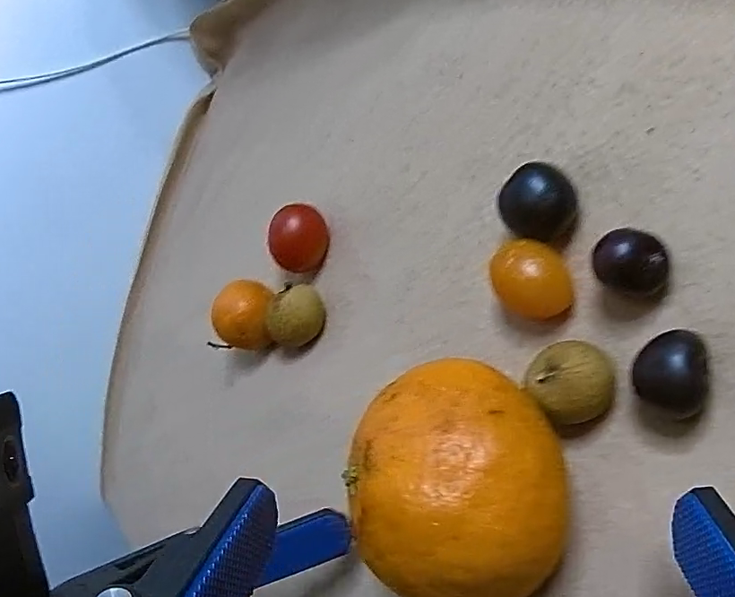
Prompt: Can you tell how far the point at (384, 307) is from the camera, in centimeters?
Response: 23.2

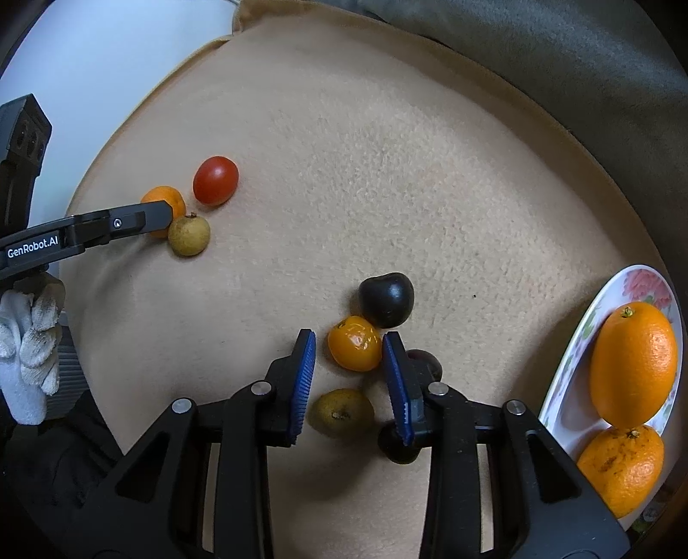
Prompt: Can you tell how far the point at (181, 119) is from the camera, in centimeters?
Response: 18.5

